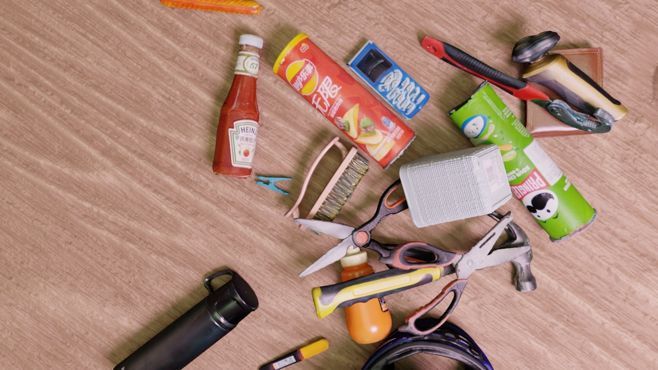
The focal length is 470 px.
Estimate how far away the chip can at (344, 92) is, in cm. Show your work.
Edges: (284, 48), (402, 154)
Physical span across the line of sight ≈ 22.5 cm
Span in pixels = √((402 - 284)² + (154 - 48)²) = 159 px
Distance = focal length × physical span / span in pixels = 470 × 22.5 / 159 = 66.5 cm
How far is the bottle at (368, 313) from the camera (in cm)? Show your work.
Edges: (349, 247), (380, 341)
Physical span across the line of sight ≈ 14.7 cm
Span in pixels = √((380 - 349)² + (341 - 247)²) = 99 px
Distance = focal length × physical span / span in pixels = 470 × 14.7 / 99 = 69.8 cm
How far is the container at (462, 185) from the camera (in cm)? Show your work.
Edges: (405, 197), (507, 176)
Physical span across the line of sight ≈ 14.0 cm
Span in pixels = √((507 - 405)² + (197 - 176)²) = 104 px
Distance = focal length × physical span / span in pixels = 470 × 14.0 / 104 = 63.3 cm
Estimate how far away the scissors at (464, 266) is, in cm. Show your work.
Edges: (405, 319), (509, 224)
Physical span across the line of sight ≈ 19.0 cm
Span in pixels = √((509 - 405)² + (319 - 224)²) = 141 px
Distance = focal length × physical span / span in pixels = 470 × 19.0 / 141 = 63.3 cm
